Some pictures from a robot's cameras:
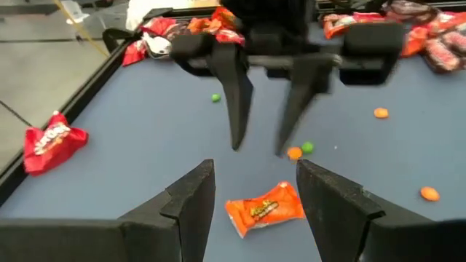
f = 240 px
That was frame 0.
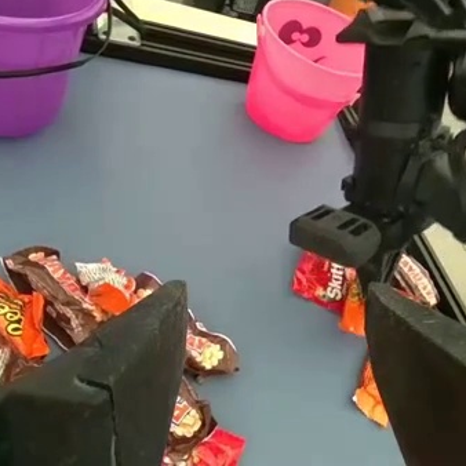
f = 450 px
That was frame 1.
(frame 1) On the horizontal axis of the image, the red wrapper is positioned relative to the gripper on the right.
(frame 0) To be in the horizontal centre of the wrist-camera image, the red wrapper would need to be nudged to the right.
